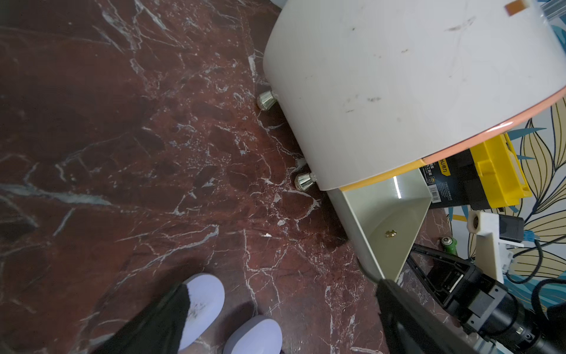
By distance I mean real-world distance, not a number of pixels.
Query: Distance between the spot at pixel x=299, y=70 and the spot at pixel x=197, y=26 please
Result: 18.6 cm
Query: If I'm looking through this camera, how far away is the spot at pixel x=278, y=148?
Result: 30.1 cm
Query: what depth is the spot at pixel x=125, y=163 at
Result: 19.0 cm
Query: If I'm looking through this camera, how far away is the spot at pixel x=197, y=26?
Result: 27.6 cm
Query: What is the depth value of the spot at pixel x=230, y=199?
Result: 23.8 cm
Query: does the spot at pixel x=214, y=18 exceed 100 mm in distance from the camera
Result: yes
